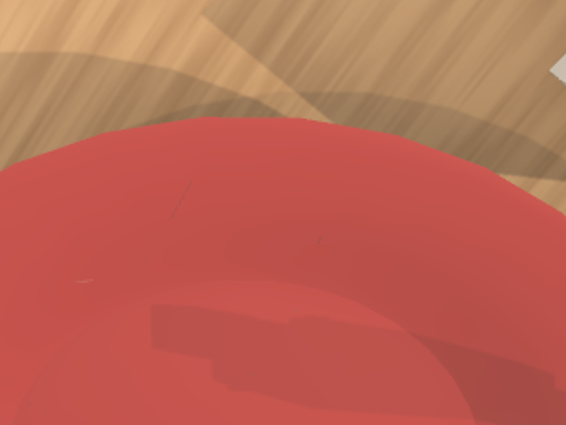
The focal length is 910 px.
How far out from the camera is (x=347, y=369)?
0.199m

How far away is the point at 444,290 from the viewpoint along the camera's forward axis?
7.31 inches

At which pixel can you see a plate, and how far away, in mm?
(243, 393), 200 mm

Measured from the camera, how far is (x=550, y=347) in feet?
0.613

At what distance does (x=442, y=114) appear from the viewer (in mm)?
181

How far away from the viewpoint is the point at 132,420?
0.660 ft

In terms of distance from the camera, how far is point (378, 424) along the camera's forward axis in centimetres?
20.5

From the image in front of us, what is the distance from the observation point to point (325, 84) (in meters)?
0.177
